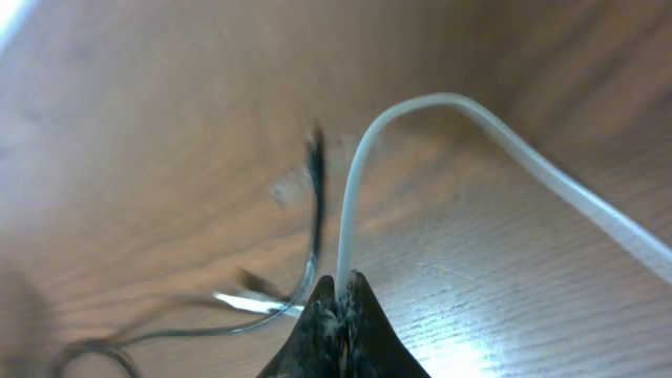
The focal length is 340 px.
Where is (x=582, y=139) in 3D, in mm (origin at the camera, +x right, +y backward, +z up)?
(110, -149, 21)

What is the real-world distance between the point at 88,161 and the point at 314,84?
23.6cm

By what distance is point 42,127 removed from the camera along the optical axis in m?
0.34

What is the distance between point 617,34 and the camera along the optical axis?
143 mm

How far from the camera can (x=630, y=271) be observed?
0.14 meters

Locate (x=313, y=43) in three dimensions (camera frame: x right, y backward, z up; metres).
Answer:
(-0.012, -0.206, 0.087)

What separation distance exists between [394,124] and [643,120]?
106 millimetres

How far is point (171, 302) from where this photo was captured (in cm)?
26.6

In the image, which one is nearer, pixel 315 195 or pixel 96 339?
pixel 315 195

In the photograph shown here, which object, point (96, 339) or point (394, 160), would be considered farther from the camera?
point (96, 339)

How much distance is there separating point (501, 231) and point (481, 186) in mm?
24

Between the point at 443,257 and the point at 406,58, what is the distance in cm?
10.7

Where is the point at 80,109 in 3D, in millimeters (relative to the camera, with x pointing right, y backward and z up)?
(-231, -309, 71)

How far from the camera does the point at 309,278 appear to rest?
0.21m

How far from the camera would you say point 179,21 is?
0.25 metres

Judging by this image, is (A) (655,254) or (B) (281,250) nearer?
(A) (655,254)

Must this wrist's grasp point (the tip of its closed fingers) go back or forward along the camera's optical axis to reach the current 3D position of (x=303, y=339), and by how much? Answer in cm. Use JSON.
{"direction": "back", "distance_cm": 3.2}

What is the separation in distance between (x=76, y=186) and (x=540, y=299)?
0.38 meters

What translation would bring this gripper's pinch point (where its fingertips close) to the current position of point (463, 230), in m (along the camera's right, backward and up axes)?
(0.066, -0.077, 0.013)

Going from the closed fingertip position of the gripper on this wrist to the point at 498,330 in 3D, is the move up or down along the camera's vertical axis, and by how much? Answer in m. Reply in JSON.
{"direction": "down", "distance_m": 0.035}

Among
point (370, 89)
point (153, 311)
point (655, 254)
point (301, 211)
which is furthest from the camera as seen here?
point (153, 311)

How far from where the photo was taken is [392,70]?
185mm

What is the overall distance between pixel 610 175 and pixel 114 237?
1.137ft

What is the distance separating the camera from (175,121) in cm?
25.7

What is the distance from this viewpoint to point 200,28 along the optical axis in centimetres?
24.4

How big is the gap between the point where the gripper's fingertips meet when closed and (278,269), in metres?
0.13

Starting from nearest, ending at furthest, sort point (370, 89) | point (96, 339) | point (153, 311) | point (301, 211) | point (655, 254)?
point (655, 254) < point (370, 89) < point (301, 211) < point (153, 311) < point (96, 339)
